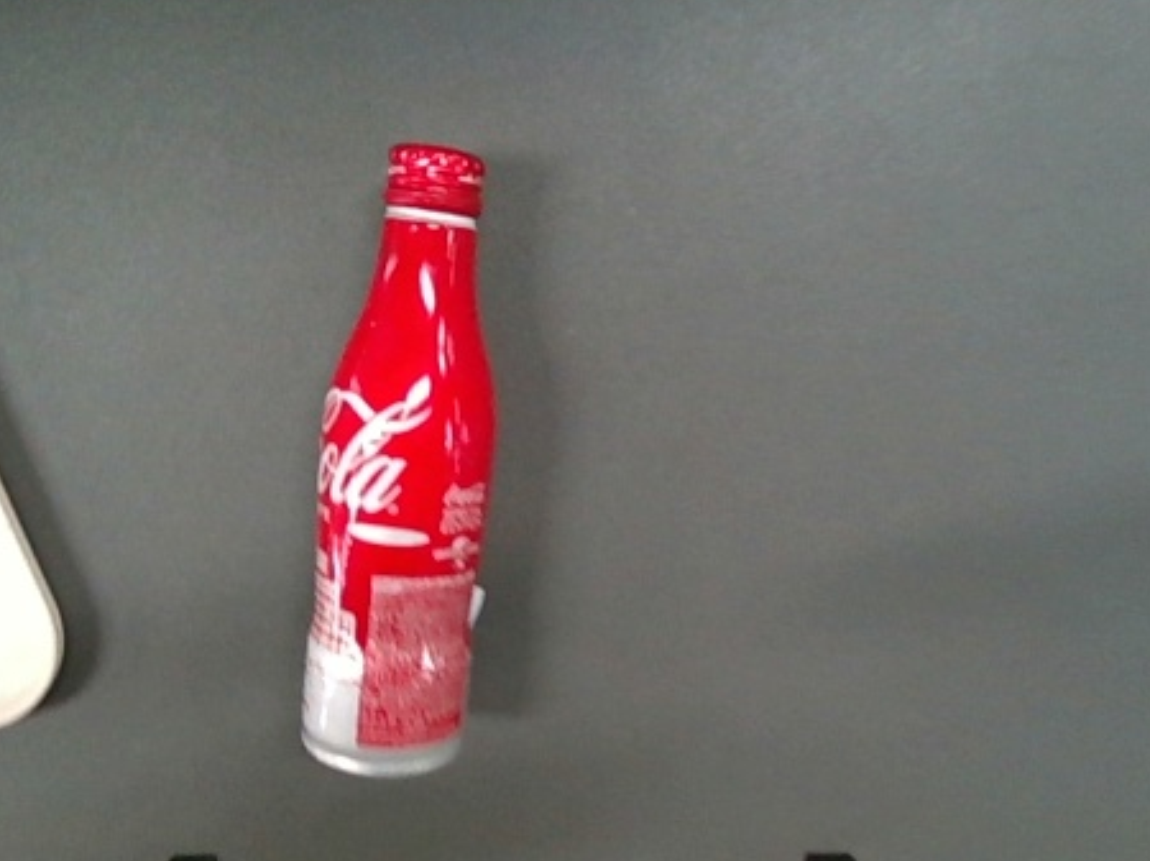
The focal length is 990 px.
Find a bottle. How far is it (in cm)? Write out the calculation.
Pixel: (407, 438)
Edge pixels: (381, 776), (429, 146)
Apparent span = √((429 − 381)² + (776 − 146)²) = 632 px
True span ≈ 18.5 cm
Depth = focal length × true span ÷ apparent span = 990 × 18.5 ÷ 632 = 29.0 cm
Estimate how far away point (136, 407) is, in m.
0.326
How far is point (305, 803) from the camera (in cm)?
35.8
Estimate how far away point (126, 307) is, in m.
0.319
